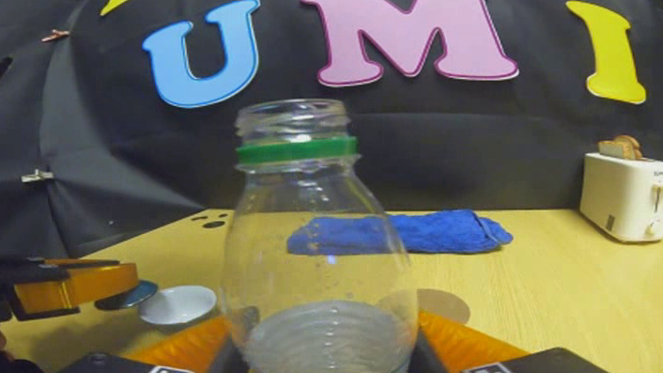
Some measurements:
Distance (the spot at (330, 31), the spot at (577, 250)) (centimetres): 63
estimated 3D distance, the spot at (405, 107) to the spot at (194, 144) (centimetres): 50
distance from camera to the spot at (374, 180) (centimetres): 66
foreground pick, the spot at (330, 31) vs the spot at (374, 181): spot at (330, 31)
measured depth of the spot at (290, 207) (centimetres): 9
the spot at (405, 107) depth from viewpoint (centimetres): 58
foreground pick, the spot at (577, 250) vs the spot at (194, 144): spot at (577, 250)
